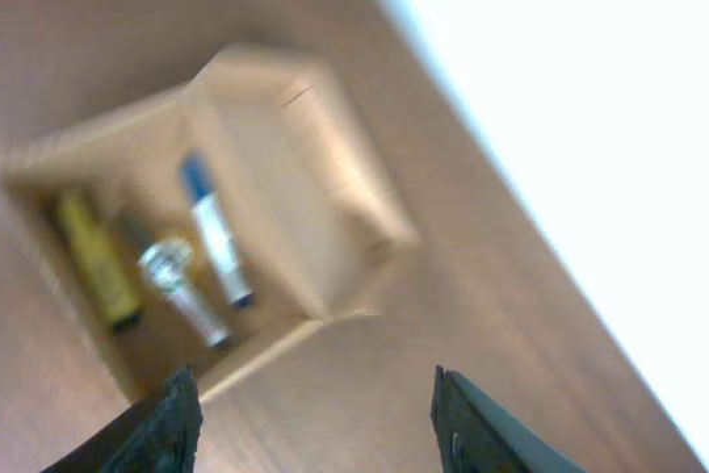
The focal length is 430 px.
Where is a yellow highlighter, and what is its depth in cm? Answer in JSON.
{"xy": [117, 301], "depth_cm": 33.6}
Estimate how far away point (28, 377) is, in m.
0.324
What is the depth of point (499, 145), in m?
0.497
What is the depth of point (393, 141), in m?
0.453
